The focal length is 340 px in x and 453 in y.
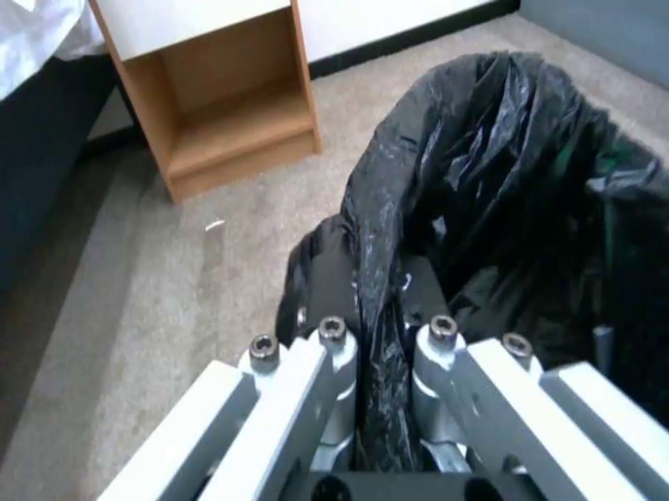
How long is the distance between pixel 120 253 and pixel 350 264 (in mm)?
859

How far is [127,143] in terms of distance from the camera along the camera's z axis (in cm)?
116.6

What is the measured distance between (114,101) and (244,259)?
0.763 metres

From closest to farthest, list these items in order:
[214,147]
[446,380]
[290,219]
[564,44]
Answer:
[446,380] < [290,219] < [214,147] < [564,44]

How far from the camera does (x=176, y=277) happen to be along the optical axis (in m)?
0.721

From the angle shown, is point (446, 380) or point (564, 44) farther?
point (564, 44)

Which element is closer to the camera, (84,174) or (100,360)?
(100,360)

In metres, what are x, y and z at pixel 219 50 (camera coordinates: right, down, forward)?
(-0.341, -0.453, 1.028)

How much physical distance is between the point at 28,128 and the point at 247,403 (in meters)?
0.702

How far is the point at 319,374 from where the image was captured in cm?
7.8

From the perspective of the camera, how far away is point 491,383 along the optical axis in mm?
70

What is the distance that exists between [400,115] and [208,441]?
105mm

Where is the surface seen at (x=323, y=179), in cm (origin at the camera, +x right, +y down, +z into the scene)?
(-2.4, -13.0, 84.2)

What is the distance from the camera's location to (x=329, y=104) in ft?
3.537

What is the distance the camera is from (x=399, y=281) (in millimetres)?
106

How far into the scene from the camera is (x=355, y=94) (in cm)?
108.8

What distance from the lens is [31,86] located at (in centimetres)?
58.4

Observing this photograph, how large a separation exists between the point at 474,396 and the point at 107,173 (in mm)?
1247

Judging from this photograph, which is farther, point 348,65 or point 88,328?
point 348,65

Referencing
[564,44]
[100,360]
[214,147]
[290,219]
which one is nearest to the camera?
[100,360]

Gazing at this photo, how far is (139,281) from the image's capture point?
735 mm

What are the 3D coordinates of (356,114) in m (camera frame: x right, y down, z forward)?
(0.070, -0.299, 1.006)

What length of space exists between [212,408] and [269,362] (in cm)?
1.7
